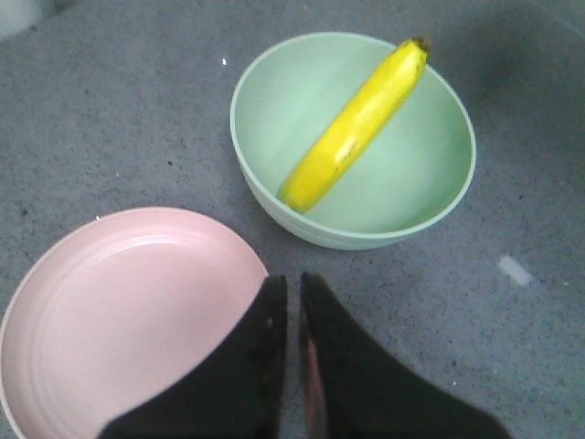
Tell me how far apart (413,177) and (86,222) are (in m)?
0.287

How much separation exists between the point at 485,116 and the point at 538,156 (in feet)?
0.230

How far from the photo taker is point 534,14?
60.6 cm

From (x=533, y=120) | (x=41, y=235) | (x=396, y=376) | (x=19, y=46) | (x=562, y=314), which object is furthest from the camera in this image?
(x=533, y=120)

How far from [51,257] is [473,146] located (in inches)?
13.13

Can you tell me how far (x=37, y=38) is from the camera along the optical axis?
468 millimetres

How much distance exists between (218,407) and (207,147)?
0.391 metres

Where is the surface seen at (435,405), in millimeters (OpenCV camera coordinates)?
(18, 26, 59)

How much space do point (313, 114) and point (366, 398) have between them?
0.390 metres

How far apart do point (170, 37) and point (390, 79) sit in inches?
10.24

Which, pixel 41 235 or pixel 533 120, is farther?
pixel 533 120

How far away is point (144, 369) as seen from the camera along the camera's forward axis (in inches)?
13.01

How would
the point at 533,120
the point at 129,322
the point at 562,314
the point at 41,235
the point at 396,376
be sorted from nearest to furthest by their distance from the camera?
the point at 396,376 → the point at 129,322 → the point at 41,235 → the point at 562,314 → the point at 533,120

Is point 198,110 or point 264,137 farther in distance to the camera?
point 198,110

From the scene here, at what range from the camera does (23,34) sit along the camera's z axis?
0.469 metres

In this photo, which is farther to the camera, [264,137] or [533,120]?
[533,120]

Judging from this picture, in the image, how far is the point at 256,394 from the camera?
6.2cm

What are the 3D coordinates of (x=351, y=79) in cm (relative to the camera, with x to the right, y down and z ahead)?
(5.5, -11.4, 42.2)

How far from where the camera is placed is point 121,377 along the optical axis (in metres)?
0.326

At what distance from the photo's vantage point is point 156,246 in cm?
37.3

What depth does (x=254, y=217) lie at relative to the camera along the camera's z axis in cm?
40.5

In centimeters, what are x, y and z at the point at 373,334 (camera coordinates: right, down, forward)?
(6.6, 10.9, 37.1)

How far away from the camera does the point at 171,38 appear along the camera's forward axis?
1.627 feet
